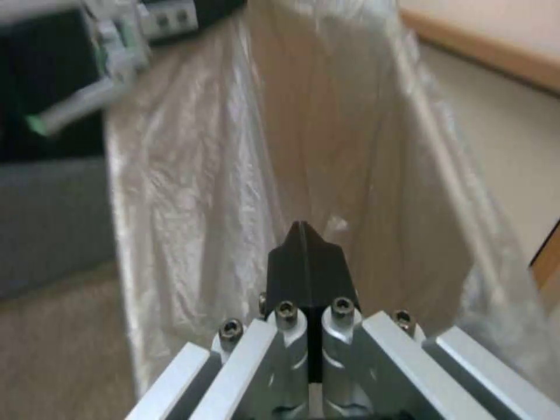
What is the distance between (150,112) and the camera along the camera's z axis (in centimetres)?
14.9

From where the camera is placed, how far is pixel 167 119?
0.506 feet

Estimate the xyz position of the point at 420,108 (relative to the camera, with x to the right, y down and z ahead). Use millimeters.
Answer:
(65, -36, 131)

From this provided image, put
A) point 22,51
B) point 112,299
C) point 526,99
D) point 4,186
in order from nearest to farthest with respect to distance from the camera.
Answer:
point 22,51 < point 526,99 < point 4,186 < point 112,299

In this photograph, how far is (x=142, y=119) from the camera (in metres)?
0.147

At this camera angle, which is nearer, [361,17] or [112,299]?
[361,17]

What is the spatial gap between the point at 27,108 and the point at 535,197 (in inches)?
13.32

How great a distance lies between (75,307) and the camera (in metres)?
0.495

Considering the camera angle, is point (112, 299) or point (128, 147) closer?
point (128, 147)

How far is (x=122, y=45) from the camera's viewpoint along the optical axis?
134 mm

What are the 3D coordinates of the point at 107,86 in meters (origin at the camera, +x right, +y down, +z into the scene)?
(-0.081, -0.044, 0.131)

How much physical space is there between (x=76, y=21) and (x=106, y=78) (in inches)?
0.76

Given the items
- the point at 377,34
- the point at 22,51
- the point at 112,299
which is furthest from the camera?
the point at 112,299

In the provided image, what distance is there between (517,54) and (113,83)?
0.915ft

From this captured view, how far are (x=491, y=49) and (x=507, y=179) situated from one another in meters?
0.085

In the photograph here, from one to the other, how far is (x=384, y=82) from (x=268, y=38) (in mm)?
69

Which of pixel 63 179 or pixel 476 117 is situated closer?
pixel 476 117

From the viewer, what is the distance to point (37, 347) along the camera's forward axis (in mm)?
444

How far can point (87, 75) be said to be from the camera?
127 millimetres

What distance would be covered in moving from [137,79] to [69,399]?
17.43 inches

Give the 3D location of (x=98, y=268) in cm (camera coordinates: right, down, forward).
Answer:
(-35.1, 8.2, 54.3)

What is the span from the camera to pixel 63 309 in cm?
48.7

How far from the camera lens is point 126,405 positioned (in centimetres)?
42.4
